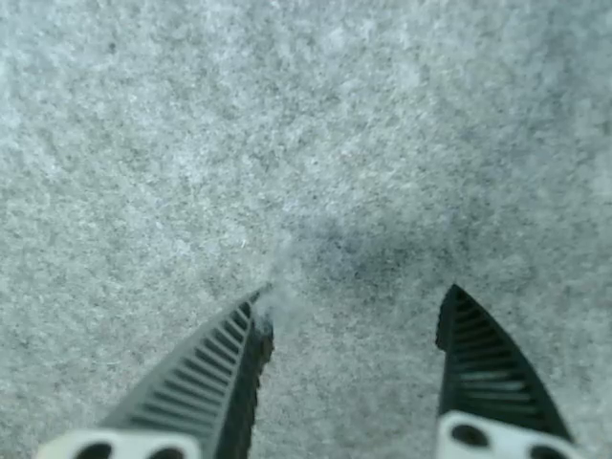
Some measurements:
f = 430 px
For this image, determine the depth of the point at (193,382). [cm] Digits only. 8.8
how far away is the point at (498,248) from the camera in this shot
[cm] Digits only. 14.3
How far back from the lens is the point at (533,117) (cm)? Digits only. 12.2
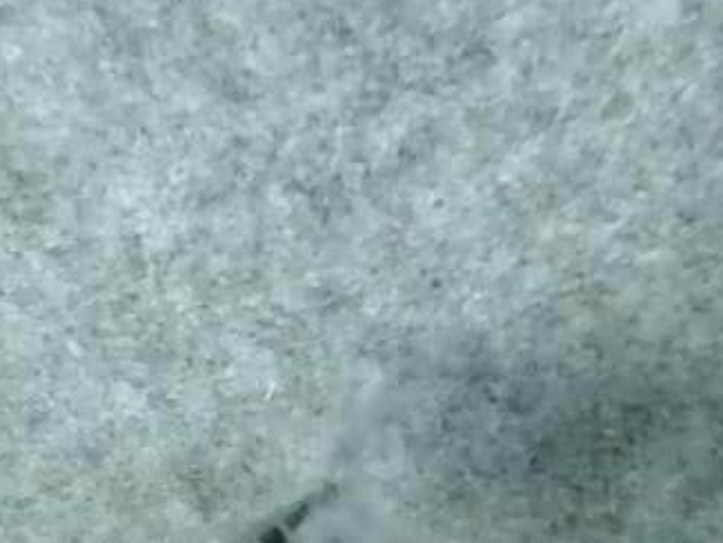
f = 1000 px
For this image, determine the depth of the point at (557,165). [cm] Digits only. 12.9
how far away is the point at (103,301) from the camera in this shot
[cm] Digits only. 14.2
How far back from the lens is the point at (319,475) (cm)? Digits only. 15.1
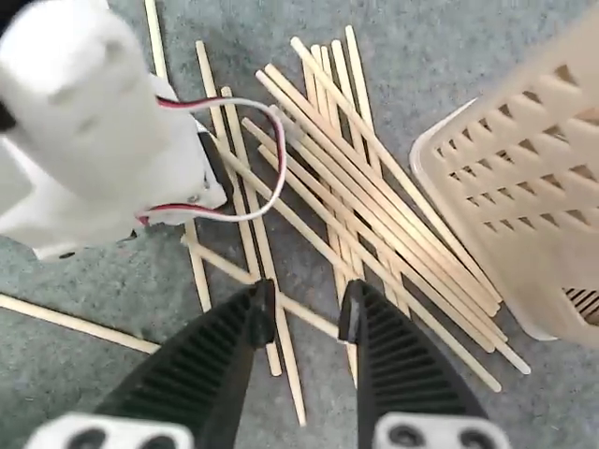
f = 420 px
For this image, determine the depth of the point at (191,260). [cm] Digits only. 23.7
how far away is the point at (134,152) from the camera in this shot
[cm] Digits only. 11.9
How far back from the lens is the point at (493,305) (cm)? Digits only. 24.7
